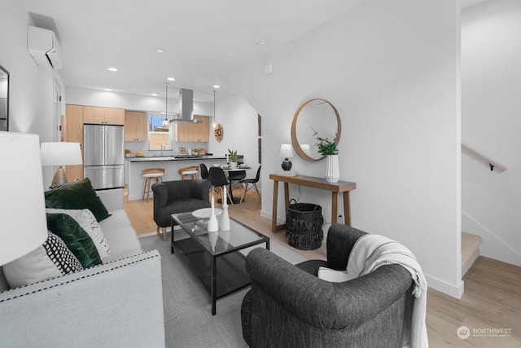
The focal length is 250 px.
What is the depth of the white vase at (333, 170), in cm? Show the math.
Endpoints: (330, 154), (333, 183)
Actual span ≈ 32.4 cm
Span in the image = √((333 − 330)² + (183 − 154)²) = 29 px
Depth = focal length × actual span / span in the image = 250 × 32.4 / 29 = 279.3 cm
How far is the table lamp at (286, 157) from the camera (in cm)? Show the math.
Endpoints: (286, 143), (286, 171)
Actual span ≈ 39.9 cm
Span in the image = 171 − 143 = 28 px
Depth = focal length × actual span / span in the image = 250 × 39.9 / 28 = 356.2 cm
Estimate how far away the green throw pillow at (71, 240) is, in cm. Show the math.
Endpoints: (48, 212), (97, 265)
Actual span ≈ 38.7 cm
Span in the image = √((97 − 48)² + (265 − 212)²) = 72 px
Depth = focal length × actual span / span in the image = 250 × 38.7 / 72 = 134.4 cm
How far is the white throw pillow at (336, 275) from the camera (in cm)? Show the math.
Endpoints: (317, 271), (355, 277)
Actual span ≈ 22.9 cm
Span in the image = √((355 − 317)² + (277 − 271)²) = 38 px
Depth = focal length × actual span / span in the image = 250 × 22.9 / 38 = 150.7 cm
